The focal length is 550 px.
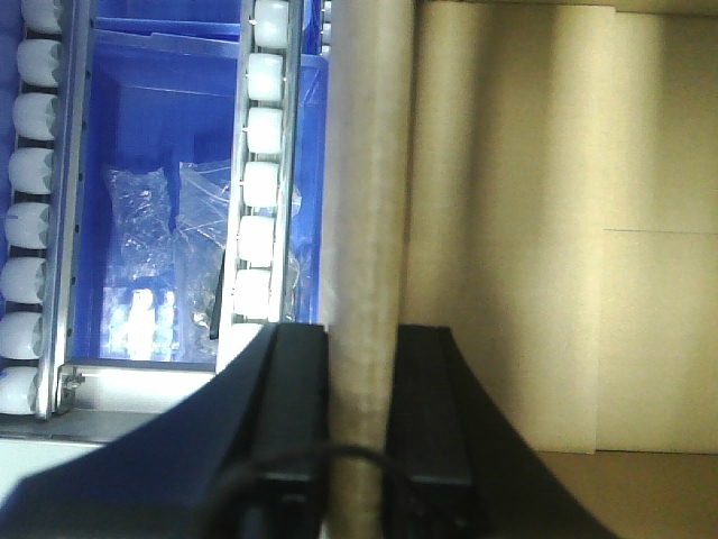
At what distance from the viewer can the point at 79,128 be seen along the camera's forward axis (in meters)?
0.380

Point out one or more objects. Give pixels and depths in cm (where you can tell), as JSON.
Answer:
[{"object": "blue bin", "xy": [157, 101], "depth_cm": 79.4}, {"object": "clear bags", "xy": [140, 213]}]

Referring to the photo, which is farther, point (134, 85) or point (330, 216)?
point (134, 85)

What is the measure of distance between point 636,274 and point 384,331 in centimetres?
28.6

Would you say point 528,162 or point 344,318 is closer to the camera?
point 344,318

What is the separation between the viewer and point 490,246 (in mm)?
321

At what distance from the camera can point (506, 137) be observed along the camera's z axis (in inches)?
12.78

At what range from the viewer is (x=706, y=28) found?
33.1cm

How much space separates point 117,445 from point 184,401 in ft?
0.047

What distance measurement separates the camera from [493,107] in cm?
32.5

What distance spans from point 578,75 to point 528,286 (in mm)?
127

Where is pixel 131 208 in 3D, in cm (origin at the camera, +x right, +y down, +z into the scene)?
(-28.7, -4.7, 74.2)

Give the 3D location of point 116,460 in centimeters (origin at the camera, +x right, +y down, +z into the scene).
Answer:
(-2.7, 2.5, 6.5)

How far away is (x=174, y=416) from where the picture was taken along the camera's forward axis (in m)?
0.078

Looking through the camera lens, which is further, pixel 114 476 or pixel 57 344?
pixel 57 344

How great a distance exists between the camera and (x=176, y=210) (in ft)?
2.552

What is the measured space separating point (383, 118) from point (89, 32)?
37.5 centimetres

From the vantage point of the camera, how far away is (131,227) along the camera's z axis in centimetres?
75.3
